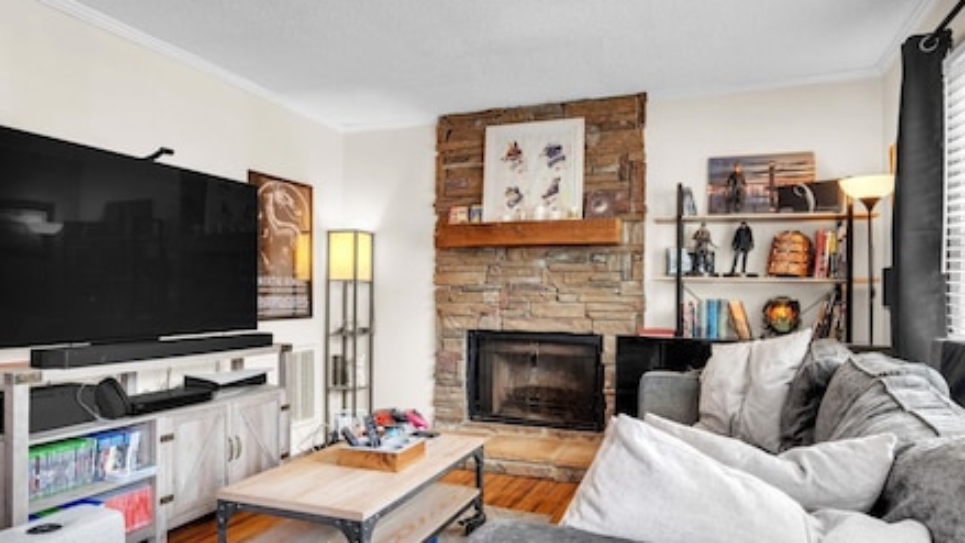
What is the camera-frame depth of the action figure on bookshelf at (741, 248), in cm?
379.2
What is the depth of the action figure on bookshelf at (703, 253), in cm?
385.5
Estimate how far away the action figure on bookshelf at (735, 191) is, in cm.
381.8
